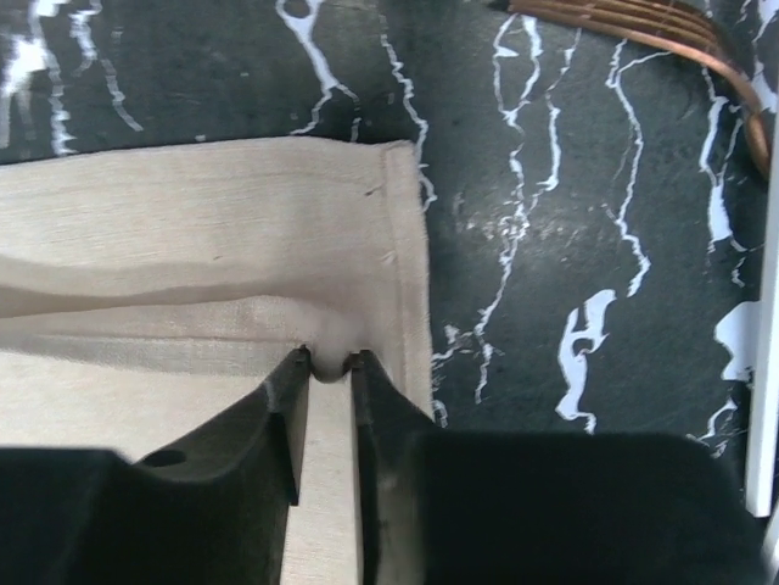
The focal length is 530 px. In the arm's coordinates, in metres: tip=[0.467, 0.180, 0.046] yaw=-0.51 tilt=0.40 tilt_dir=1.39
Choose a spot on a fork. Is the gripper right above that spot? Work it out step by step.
Fork: pixel (667, 24)
Going straight down, the gripper lands at: (340, 317)
Error right in the picture ≈ 0.078 m
Error up in the picture ≈ 0.085 m
Picture right, in the arm's axes = (cos(yaw), sin(yaw)) = (cos(-0.51), sin(-0.51)) = (0.873, -0.488)
Picture up, in the arm's axes = (-sin(yaw), cos(yaw)) = (0.488, 0.873)
Move = error right × picture right + error up × picture up = 0.078 × (0.873, -0.488) + 0.085 × (0.488, 0.873) = (0.110, 0.036) m
Goal = tip + move = (0.467, 0.180) + (0.110, 0.036) = (0.577, 0.216) m
Distance to move = √(0.110² + 0.036²) = 0.116 m
Lined up (within 0.02 m)? 0.116 ≥ 0.02, so no
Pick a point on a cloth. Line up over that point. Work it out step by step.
Cloth: pixel (79, 293)
Going straight down, the gripper lands at: (340, 317)
Error right in the picture ≈ -0.089 m
Error up in the picture ≈ 0.004 m
Picture right, in the arm's axes = (cos(yaw), sin(yaw)) = (cos(-0.51), sin(-0.51)) = (0.873, -0.488)
Picture up, in the arm's axes = (-sin(yaw), cos(yaw)) = (0.488, 0.873)
Move = error right × picture right + error up × picture up = -0.089 × (0.873, -0.488) + 0.004 × (0.488, 0.873) = (-0.076, 0.047) m
Goal = tip + move = (0.467, 0.180) + (-0.076, 0.047) = (0.391, 0.227) m
Distance to move = √((-0.076)² + 0.047²) = 0.089 m
Lined up already (within 0.02 m)? 0.089 ≥ 0.02, so no
